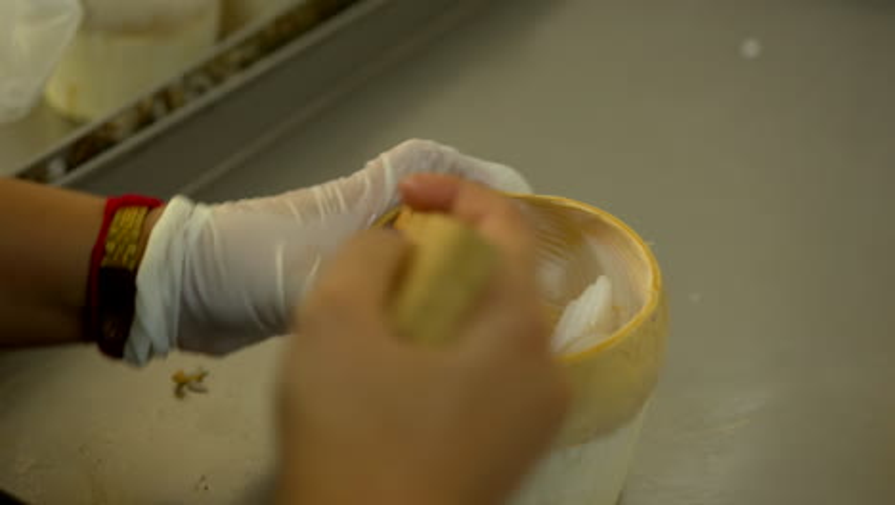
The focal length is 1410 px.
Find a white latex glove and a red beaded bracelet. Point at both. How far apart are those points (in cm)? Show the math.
White latex glove: pixel (266, 251), depth ~ 55.4 cm
Red beaded bracelet: pixel (115, 272), depth ~ 55.3 cm
Gap in the image plane ~ 6.0 cm
Depth gap = 55.4 - 55.3 = 0.1 cm
Total distance = sqrt(gap in the image plane**2 + depth gap**2) = sqrt(6.0**2 + 0.1**2) = 6.0 cm
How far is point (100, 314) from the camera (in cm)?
55.8
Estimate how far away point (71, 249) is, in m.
0.56
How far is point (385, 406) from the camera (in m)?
0.39
